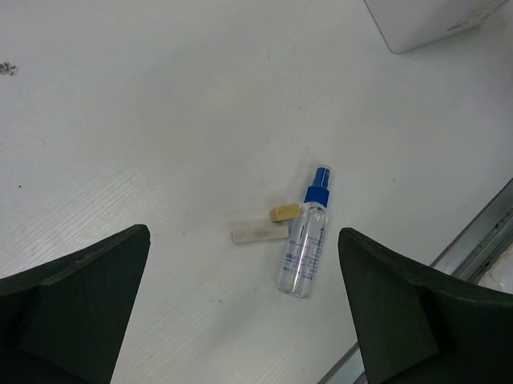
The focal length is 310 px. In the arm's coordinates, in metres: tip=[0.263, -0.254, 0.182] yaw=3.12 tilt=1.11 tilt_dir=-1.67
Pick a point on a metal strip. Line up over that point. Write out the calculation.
Metal strip: pixel (489, 234)
Where the gripper would land: (222, 250)
Error right in the picture ≈ 0.303 m
Error up in the picture ≈ 0.021 m
Picture right, in the arm's axes = (cos(yaw), sin(yaw)) = (cos(3.12), sin(3.12)) = (-1.000, 0.022)
Picture up, in the arm's axes = (-sin(yaw), cos(yaw)) = (-0.022, -1.000)
Move = error right · picture right + error up · picture up = 0.303 · (-1.000, 0.022) + 0.021 · (-0.022, -1.000) = (-0.303, -0.014) m
New position = tip + move = (0.263, -0.254) + (-0.303, -0.014) = (-0.040, -0.268) m
Length of the move = √((-0.303)² + (-0.014)²) = 0.303 m
Lined up before the move (within 0.02 m)? 0.303 ≥ 0.02, so no
